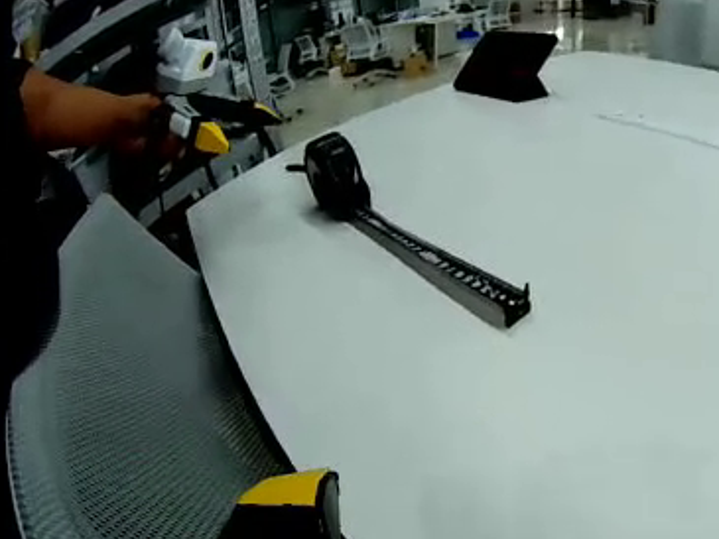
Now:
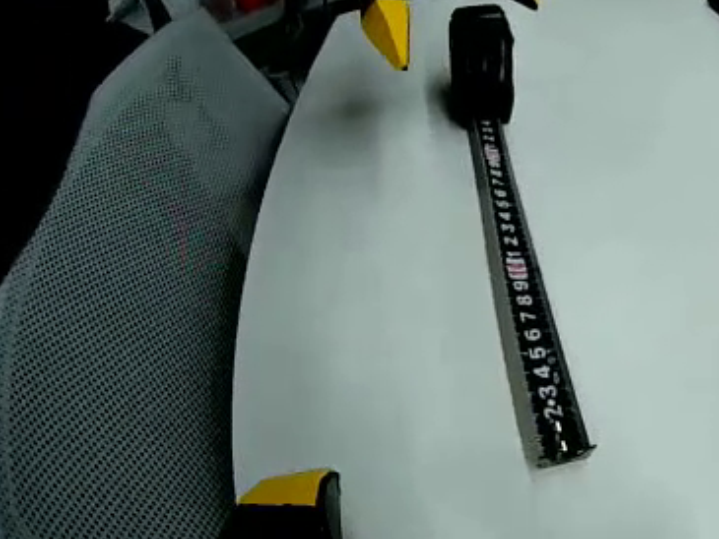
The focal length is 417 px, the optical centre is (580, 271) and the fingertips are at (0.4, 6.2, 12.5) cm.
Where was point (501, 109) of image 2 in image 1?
[363, 200]
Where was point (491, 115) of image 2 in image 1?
[359, 205]
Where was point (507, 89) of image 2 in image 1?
[362, 186]
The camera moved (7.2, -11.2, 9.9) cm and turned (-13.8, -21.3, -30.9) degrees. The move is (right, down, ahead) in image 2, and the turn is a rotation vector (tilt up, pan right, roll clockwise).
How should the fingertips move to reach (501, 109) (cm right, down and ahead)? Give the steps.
Same point in image 1: (363, 200)
Lens distortion: too large to triangulate
Depth ≈ 29.2 cm
Right of the camera ≈ -5.9 cm
Down from the camera ≈ -12.2 cm
From the fingertips = (right, down, depth) - fingertips = (-5.9, -12.2, 29.2) - (0.4, 6.2, 12.5) = (-6.3, -18.4, 16.7) cm
Is that point where the fingertips would close? no
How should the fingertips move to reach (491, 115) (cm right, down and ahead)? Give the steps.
Same point in image 1: (359, 205)
Lens distortion: too large to triangulate
Depth ≈ 29.3 cm
Right of the camera ≈ -6.7 cm
Down from the camera ≈ -11.8 cm
From the fingertips = (right, down, depth) - fingertips = (-6.7, -11.8, 29.3) - (0.4, 6.2, 12.5) = (-7.1, -18.0, 16.8) cm
Is that point where the fingertips would close? no
